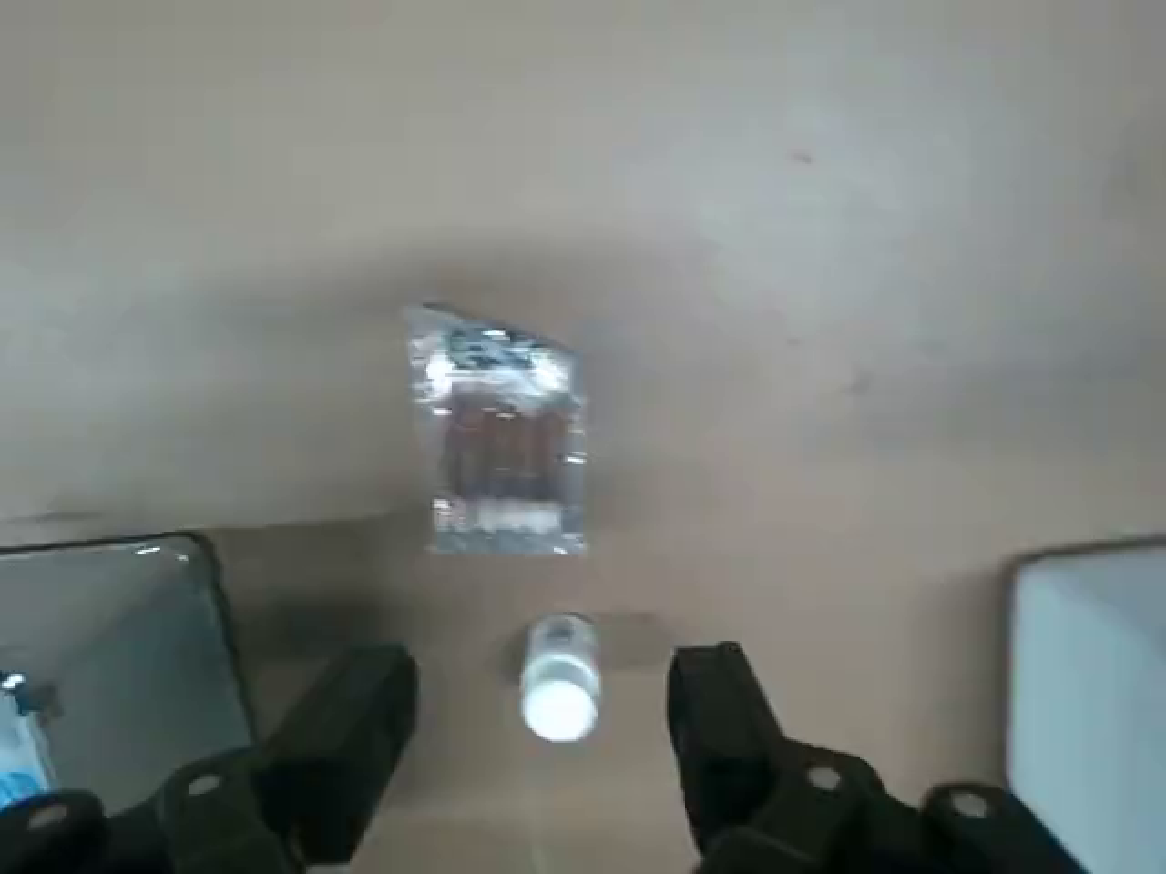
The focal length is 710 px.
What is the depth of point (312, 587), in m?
0.35
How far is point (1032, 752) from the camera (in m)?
0.33
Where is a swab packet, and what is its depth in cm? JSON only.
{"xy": [494, 447], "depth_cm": 32.9}
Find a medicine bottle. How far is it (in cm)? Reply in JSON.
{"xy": [558, 678], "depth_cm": 29.9}
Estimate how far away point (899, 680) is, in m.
0.36
